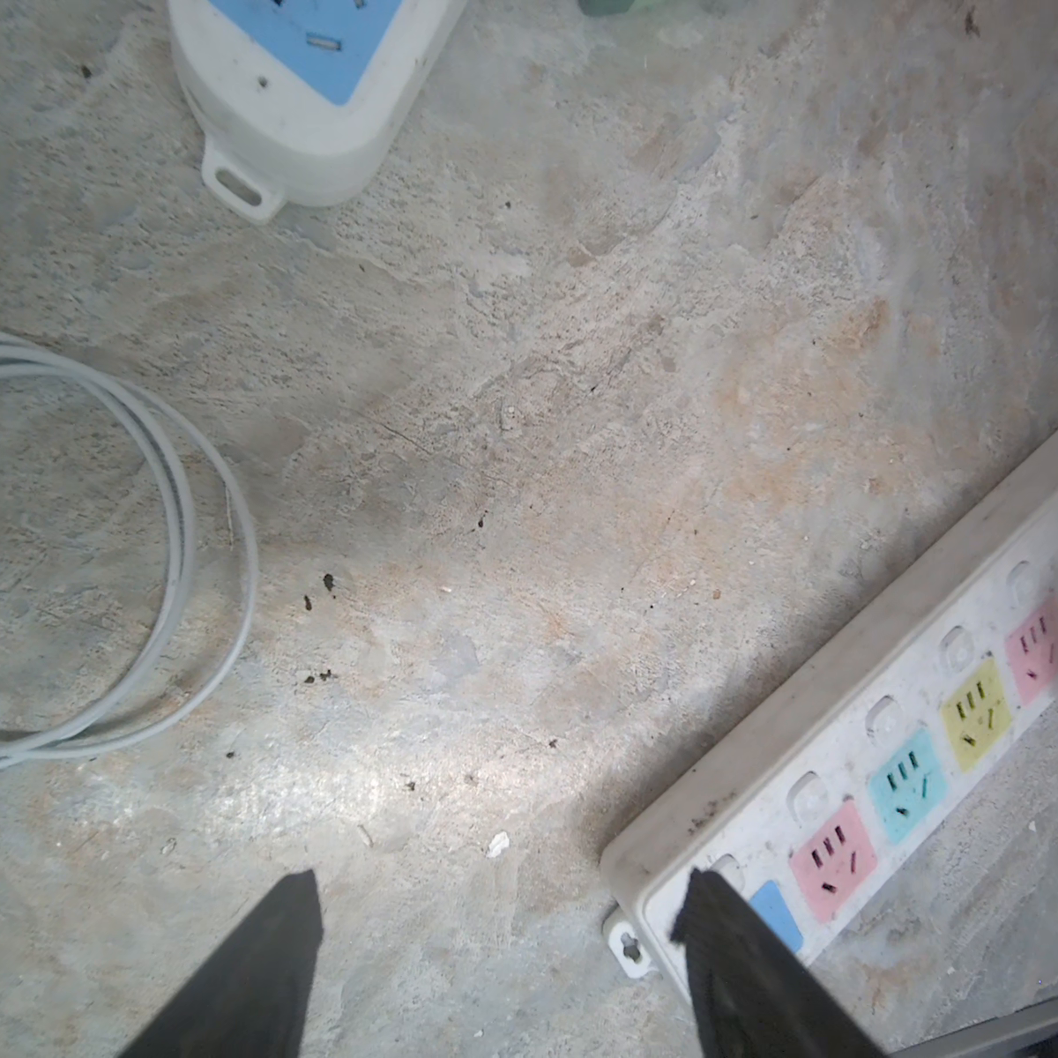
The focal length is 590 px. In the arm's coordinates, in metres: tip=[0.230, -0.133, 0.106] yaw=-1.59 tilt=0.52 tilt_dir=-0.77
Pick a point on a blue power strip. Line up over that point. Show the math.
Blue power strip: at (323, 38)
Where the gripper would land: (395, 697)
Error right in the picture: about -0.019 m
Error up in the picture: about 0.155 m
Picture right, in the arm's axes = (cos(yaw), sin(yaw)) = (cos(-1.59), sin(-1.59)) = (-0.019, -1.000)
Picture up, in the arm's axes = (-sin(yaw), cos(yaw)) = (1.000, -0.019)
Move = error right * picture right + error up * picture up = -0.019 * (-0.019, -1.000) + 0.155 * (1.000, -0.019) = (0.155, 0.016) m
New position = tip + move = (0.230, -0.133) + (0.155, 0.016) = (0.385, -0.117) m
Distance to move = sqrt(0.155^2 + 0.016^2) = 0.156 m
Lined up to begin with (within 0.02 m)? 0.156 >= 0.02, so no
